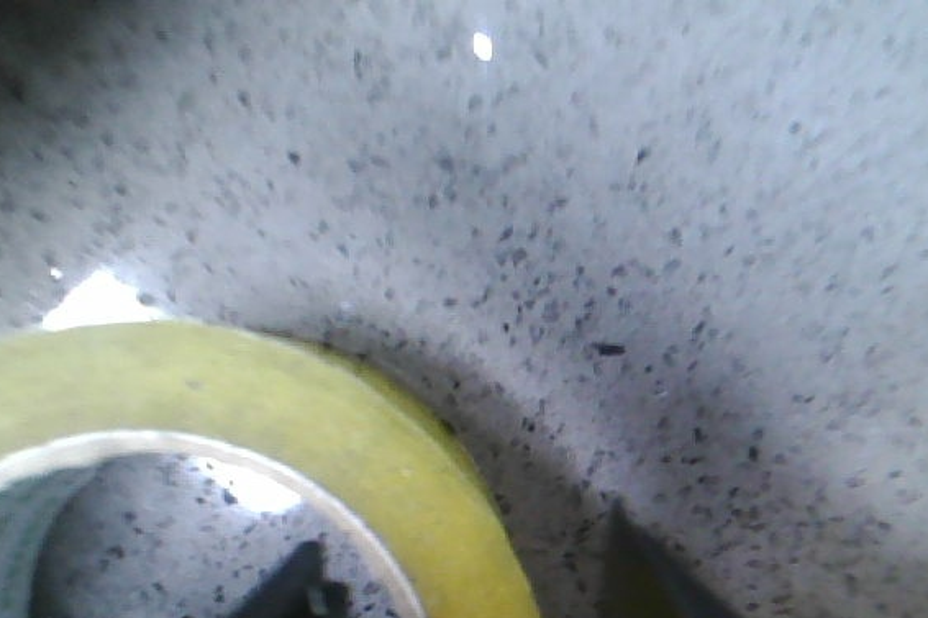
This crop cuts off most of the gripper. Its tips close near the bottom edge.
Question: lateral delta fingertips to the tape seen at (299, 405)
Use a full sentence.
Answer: The lateral move that lines the hand up with the tape seen at (299, 405) is 2.4 cm left.

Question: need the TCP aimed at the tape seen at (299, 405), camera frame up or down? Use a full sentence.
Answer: As shown by the wrist cam, the gripper reaches the tape seen at (299, 405) in aim by moving up.

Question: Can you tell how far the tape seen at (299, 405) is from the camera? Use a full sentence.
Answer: The tape seen at (299, 405) appears at a camera distance of 10.7 cm.

